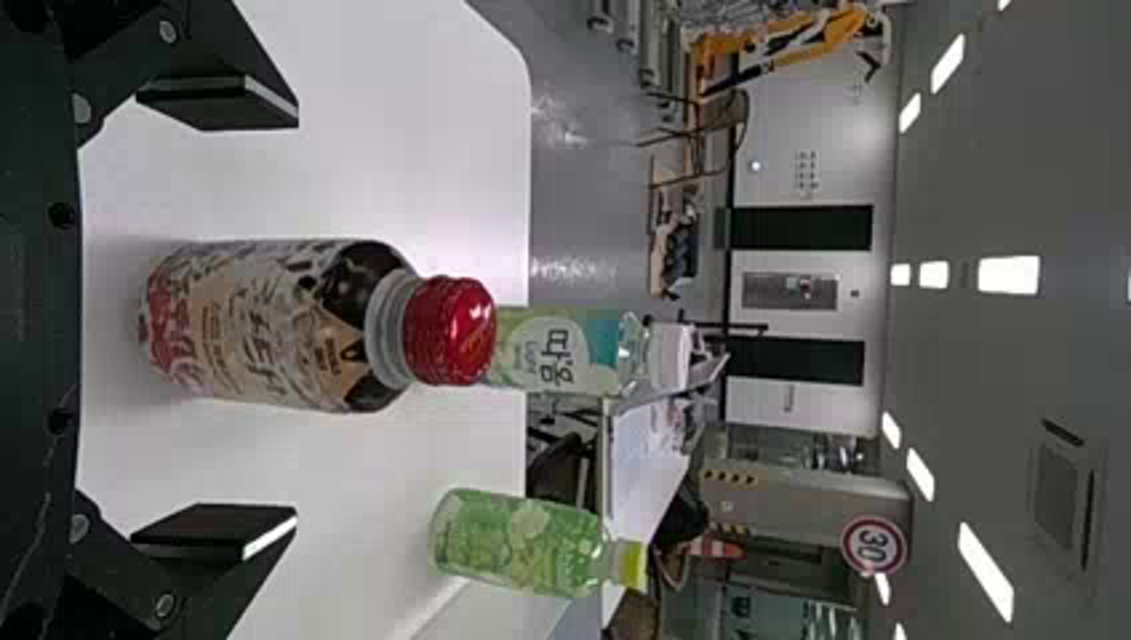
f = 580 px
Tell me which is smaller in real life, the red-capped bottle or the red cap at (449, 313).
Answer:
the red cap
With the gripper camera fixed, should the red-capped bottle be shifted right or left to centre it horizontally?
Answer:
right
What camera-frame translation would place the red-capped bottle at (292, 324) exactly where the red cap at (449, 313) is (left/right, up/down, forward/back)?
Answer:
0.052 m to the right, 0.003 m up and 0.001 m back
